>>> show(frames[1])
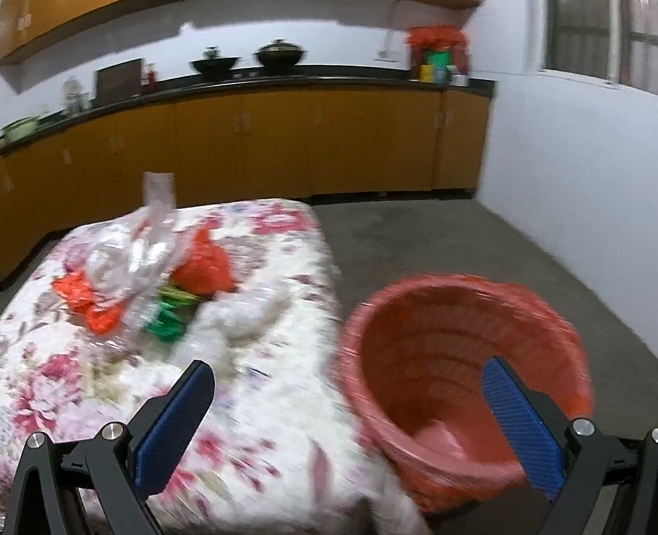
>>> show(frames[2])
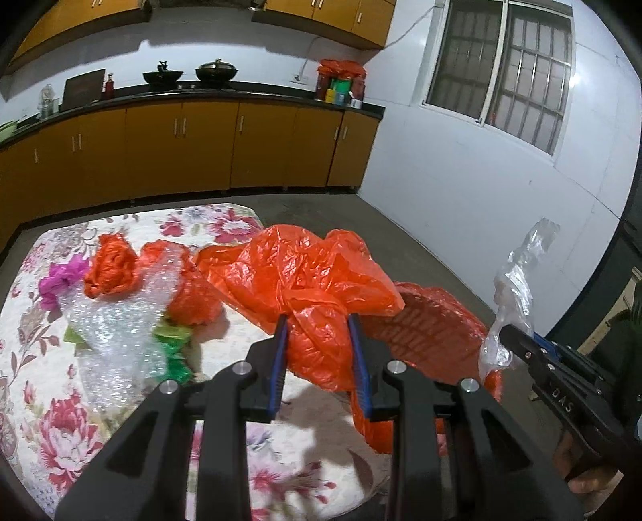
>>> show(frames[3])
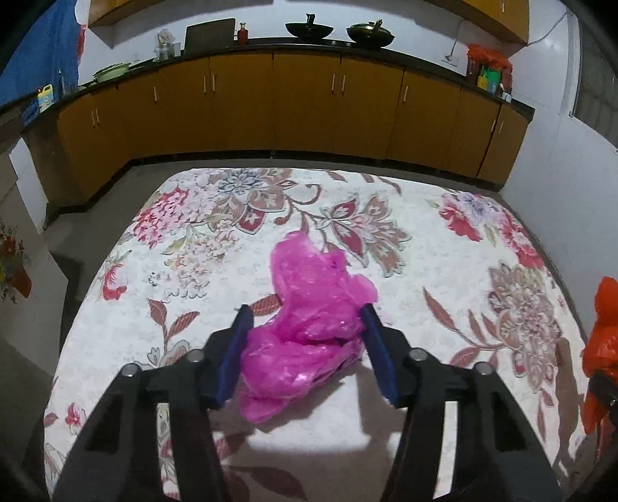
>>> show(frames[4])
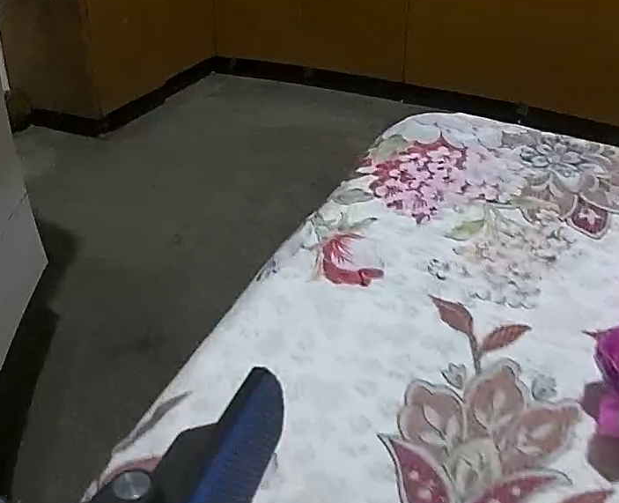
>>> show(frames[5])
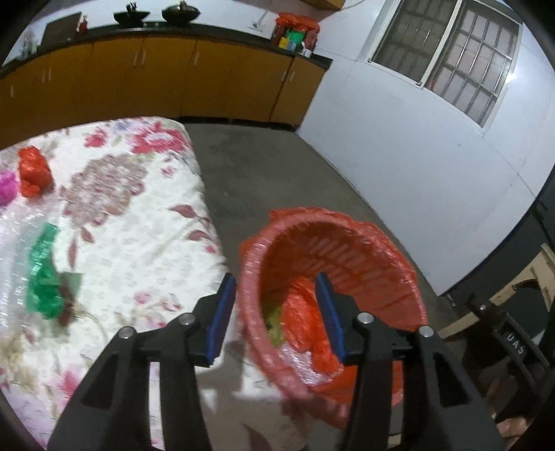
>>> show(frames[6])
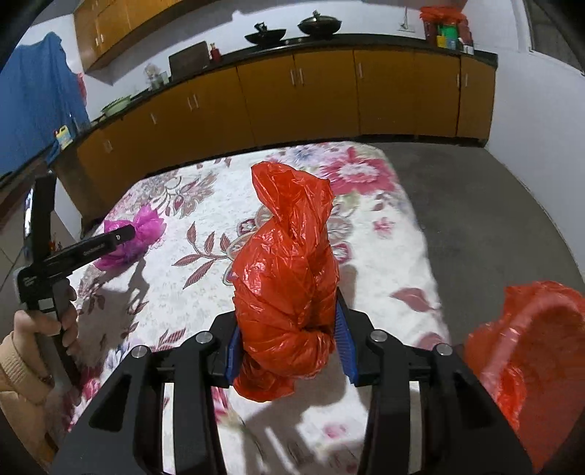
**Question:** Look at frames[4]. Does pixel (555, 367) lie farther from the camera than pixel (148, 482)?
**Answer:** yes

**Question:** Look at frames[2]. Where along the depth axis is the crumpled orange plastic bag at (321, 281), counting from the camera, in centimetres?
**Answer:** 12.7

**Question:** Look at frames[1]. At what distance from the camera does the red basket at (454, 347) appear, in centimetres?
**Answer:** 44.8

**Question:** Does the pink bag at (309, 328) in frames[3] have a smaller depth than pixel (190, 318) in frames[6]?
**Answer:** yes

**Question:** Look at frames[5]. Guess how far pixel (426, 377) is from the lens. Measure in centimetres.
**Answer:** 4.2

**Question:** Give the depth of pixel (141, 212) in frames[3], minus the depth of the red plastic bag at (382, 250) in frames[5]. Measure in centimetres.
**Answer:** -9.2

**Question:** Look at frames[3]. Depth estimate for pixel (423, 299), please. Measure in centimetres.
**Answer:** 17.0

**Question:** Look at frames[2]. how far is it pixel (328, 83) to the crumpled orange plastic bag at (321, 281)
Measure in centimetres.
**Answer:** 233.6

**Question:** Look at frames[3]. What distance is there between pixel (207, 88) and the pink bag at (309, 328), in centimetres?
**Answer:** 154.0

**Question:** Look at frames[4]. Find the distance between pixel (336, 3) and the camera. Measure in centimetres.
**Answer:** 159.0

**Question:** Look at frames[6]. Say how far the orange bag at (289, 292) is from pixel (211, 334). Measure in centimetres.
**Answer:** 3.6

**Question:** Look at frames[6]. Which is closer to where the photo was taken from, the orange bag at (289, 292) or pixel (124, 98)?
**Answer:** orange bag at (289, 292)

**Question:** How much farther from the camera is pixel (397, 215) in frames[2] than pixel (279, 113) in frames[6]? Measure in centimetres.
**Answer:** 49.7

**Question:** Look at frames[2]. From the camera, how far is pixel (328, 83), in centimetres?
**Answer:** 180.1

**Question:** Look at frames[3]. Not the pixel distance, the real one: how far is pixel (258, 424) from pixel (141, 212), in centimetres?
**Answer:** 25.2

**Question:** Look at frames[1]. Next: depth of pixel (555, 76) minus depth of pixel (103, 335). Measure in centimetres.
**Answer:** 87.8

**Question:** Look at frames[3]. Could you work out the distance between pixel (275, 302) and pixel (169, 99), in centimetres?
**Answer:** 162.2

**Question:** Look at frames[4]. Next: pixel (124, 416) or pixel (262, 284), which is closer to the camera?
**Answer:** pixel (262, 284)

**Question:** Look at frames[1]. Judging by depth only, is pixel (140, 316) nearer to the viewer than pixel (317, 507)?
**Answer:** no

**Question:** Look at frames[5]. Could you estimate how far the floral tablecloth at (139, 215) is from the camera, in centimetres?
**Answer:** 20.1

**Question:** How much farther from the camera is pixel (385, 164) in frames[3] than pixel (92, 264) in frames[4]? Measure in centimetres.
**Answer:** 37.1

